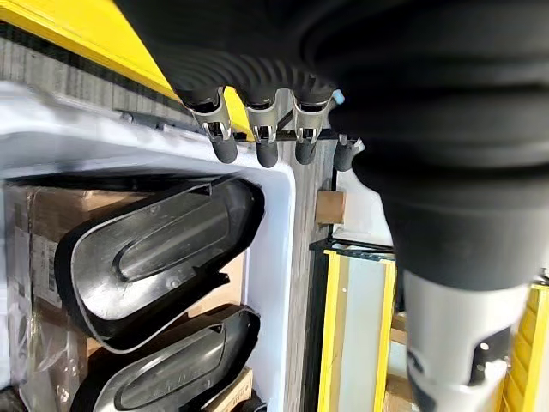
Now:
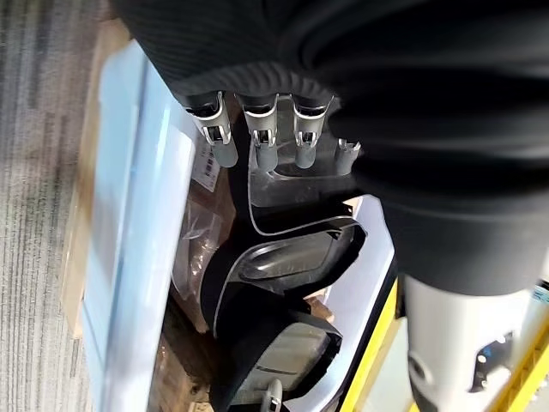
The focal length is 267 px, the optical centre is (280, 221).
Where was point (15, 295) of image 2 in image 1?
out of view
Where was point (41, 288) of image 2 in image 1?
out of view
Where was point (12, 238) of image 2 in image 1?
out of view
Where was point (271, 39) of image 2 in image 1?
on the gripper
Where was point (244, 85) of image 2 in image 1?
on the gripper
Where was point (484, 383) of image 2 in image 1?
on the gripper
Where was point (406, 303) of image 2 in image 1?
on the gripper
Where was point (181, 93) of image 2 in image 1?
on the gripper
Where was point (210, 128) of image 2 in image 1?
on the gripper
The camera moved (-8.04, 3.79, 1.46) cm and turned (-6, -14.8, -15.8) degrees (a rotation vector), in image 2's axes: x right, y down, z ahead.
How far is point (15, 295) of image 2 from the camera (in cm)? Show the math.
Match in image 1: out of view, so can't triangulate
Depth by eye ≈ 51.7 cm
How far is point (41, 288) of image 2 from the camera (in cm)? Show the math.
Match in image 1: out of view, so can't triangulate
Depth by eye ≈ 53.9 cm
